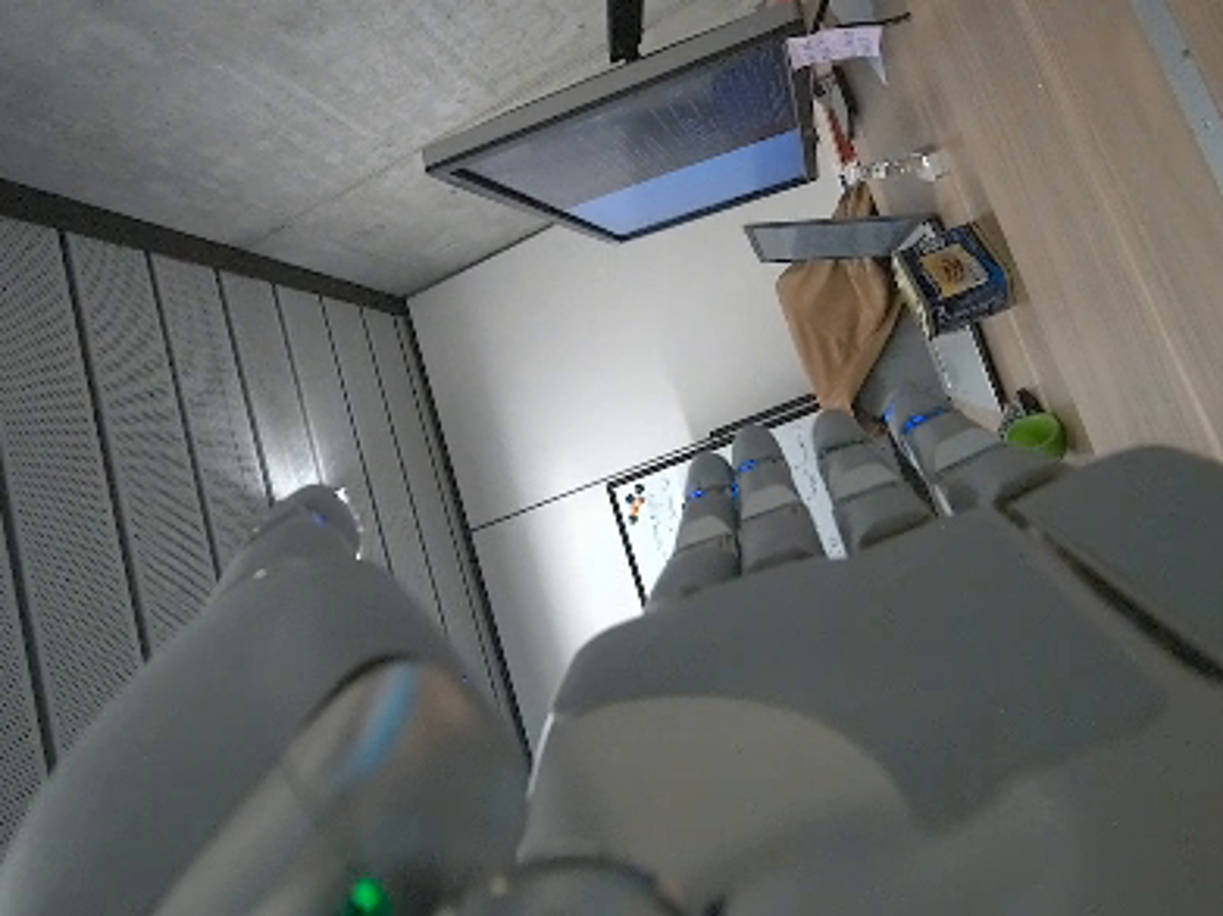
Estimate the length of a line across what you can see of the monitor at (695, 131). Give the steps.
Real span ≈ 36.9 cm
Edge pixels: (511, 203), (808, 87)
Apparent span = √((808 - 511)² + (203 - 87)²) = 319 px
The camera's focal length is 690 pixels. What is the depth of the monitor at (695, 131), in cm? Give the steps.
Distance from the camera = focal length × real span / apparent span = 690 × 36.9 / 319 = 79.8 cm
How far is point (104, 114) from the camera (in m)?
1.379
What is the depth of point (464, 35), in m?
1.539
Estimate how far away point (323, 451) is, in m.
2.050
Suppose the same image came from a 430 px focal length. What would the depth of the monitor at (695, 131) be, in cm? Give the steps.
Distance from the camera = focal length × real span / apparent span = 430 × 36.9 / 319 = 49.7 cm
